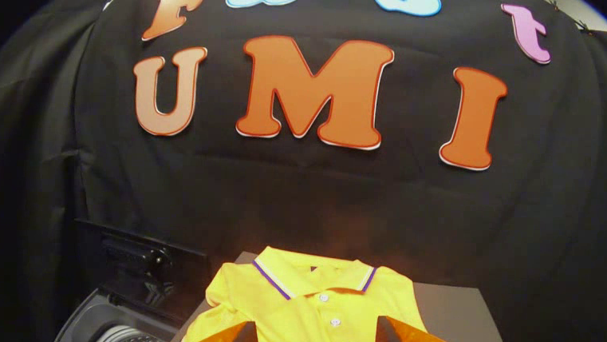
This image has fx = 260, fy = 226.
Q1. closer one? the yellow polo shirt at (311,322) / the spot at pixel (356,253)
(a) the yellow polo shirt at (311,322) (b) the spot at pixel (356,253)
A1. a

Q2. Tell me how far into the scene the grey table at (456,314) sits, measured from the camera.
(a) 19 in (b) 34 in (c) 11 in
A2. c

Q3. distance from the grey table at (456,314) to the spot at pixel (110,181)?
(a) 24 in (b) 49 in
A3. b

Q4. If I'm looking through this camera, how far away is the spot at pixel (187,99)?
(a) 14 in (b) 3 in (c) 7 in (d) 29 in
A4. d

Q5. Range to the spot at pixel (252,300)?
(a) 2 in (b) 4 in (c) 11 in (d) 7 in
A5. c

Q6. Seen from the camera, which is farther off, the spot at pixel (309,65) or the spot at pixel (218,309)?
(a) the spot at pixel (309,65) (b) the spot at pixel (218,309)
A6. a

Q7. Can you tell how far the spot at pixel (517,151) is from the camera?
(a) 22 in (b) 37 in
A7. a

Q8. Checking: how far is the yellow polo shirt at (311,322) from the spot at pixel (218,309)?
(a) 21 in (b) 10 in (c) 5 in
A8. c

